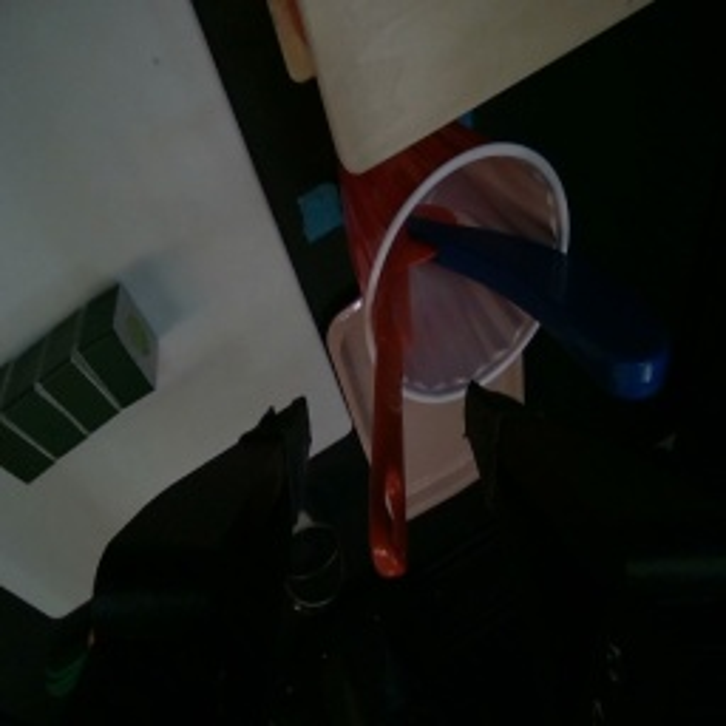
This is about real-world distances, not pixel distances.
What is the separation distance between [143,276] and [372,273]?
0.526 feet

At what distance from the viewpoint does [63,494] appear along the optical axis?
31.9 centimetres

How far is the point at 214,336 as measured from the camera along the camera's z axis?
30.1cm

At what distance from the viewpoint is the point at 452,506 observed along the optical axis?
20.01 inches

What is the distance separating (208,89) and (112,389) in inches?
5.34

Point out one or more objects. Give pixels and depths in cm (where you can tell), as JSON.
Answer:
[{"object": "red cup", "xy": [370, 202], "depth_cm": 20.2}, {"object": "red knife", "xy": [395, 426]}, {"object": "dark green sushi roll", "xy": [69, 375], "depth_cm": 23.7}, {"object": "blue knife", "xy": [557, 296], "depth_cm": 19.2}]

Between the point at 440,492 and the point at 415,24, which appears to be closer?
the point at 415,24

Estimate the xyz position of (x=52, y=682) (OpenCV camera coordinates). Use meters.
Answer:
(-0.284, 0.216, 0.398)

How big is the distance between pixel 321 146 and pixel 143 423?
0.191 metres

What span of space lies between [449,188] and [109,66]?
186mm

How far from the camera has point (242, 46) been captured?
0.228 meters

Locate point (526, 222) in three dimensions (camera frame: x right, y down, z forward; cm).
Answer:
(8.4, -5.5, 23.1)

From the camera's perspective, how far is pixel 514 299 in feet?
0.695

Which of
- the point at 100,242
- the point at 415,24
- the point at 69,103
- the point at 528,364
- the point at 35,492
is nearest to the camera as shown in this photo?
the point at 415,24

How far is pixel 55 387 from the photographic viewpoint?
0.780ft

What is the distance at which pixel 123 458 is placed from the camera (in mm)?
322

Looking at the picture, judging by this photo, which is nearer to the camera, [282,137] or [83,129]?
[83,129]

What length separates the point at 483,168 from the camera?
23.9 centimetres
